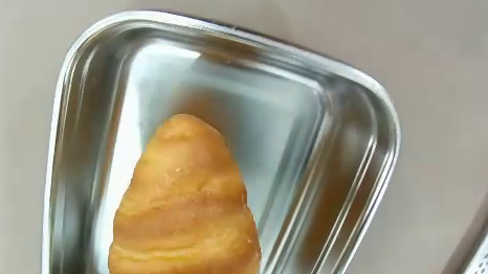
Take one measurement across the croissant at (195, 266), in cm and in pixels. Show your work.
Real span ≈ 5.0 cm
Opposite edges: (108, 257), (258, 273)
Span in the image = sqrt((258 - 108)^2 + (273 - 257)^2) = 151 px
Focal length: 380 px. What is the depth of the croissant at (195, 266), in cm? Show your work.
Depth = focal length * real span / span in the image = 380 * 5.0 / 151 = 12.6 cm
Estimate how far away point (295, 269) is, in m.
0.188
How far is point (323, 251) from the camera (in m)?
0.165
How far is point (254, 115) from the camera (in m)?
0.177
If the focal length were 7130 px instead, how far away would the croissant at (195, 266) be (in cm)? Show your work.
Depth = focal length * real span / span in the image = 7130 * 5.0 / 151 = 236.1 cm
